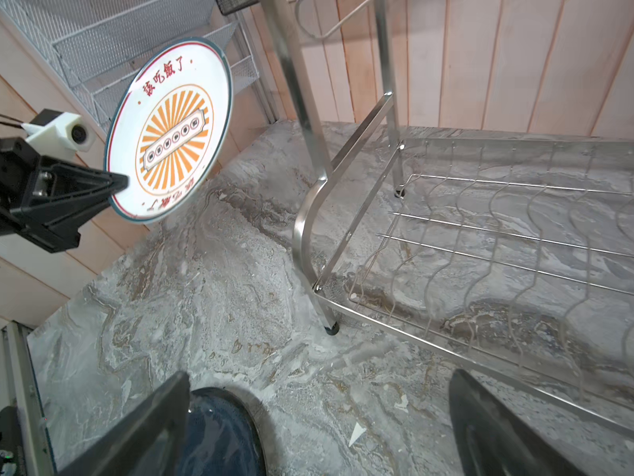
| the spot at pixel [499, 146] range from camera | 425 mm. |
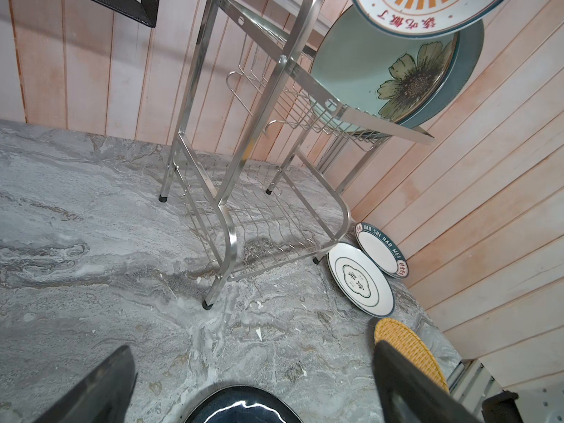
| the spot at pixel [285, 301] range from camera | 470 mm. |
